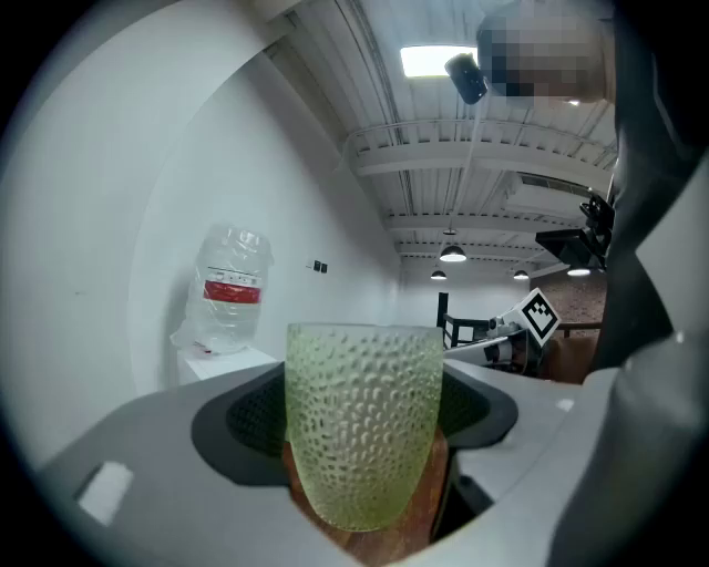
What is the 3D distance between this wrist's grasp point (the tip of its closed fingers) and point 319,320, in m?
1.746

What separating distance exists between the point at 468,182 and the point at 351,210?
2.082 meters

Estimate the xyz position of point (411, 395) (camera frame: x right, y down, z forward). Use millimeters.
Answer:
(29, 59, 74)

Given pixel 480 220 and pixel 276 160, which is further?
pixel 480 220

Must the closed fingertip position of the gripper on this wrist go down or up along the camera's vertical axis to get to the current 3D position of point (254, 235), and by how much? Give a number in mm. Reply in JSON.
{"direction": "up", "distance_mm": 236}

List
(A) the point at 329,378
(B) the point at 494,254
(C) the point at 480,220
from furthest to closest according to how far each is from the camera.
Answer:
1. (B) the point at 494,254
2. (C) the point at 480,220
3. (A) the point at 329,378

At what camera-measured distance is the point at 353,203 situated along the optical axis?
232.0 cm

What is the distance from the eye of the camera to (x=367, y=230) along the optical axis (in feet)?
9.424

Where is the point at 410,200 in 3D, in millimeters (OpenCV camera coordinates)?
(1159, -1732, 3250)

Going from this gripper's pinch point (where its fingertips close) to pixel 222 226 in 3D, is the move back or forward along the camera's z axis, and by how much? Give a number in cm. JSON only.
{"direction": "forward", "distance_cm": 37.5}

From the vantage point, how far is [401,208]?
11.886 ft

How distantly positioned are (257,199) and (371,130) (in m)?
1.679

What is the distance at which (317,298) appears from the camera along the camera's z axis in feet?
5.614

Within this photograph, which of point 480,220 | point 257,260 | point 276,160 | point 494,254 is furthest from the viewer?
point 494,254

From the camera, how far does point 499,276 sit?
15.409 feet

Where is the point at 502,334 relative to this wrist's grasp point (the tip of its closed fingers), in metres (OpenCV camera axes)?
(0.236, 0.035, 0.109)

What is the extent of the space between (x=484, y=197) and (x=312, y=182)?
315.5 cm

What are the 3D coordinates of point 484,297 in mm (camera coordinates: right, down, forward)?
(4350, 511, 4816)

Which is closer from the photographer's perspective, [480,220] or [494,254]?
[480,220]

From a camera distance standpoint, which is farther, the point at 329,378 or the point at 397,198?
the point at 397,198

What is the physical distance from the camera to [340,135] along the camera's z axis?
159.8 cm

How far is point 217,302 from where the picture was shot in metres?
0.462

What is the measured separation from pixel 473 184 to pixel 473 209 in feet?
3.249

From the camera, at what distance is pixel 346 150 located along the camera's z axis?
5.742 ft

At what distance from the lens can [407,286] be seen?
5.891m

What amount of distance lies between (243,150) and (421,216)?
12.742 feet

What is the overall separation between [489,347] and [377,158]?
2.496 m
